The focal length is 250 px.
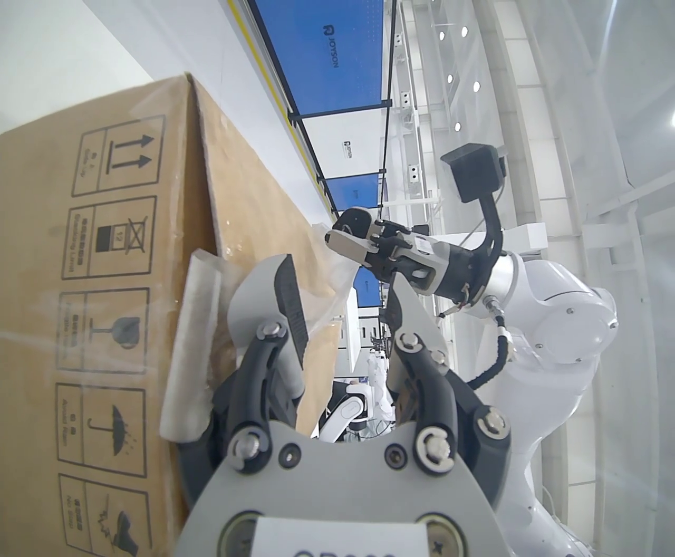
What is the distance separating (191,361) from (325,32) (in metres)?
2.718

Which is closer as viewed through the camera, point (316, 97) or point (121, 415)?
point (121, 415)

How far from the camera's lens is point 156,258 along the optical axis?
9.5 centimetres

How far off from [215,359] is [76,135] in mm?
126

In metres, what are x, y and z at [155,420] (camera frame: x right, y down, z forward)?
(-0.069, 0.051, 0.088)

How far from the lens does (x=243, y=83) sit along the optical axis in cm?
177.9

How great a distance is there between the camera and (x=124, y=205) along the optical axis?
100 mm

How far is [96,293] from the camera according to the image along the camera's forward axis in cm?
9.6

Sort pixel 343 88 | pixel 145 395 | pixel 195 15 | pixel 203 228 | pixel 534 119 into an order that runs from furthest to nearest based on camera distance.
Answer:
pixel 534 119, pixel 343 88, pixel 195 15, pixel 203 228, pixel 145 395

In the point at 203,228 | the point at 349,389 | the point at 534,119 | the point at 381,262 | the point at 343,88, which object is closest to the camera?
the point at 203,228

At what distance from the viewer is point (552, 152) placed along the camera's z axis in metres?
6.469

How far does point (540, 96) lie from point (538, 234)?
12.631 feet

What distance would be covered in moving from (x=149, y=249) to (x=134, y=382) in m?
0.051

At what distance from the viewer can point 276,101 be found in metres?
2.423

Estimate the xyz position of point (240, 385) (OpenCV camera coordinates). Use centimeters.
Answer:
(-2.8, 2.9, 6.8)

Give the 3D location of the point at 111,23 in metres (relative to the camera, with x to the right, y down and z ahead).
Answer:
(-0.811, -0.887, 0.762)

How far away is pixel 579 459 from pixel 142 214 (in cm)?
739.4

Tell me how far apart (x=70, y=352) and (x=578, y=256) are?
27.109 feet

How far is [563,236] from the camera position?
20.284 feet

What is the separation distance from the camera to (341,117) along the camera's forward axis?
9.312 ft

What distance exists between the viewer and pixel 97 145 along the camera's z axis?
106 millimetres

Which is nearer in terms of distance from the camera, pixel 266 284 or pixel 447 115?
pixel 266 284

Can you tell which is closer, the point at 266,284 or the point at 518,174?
the point at 266,284
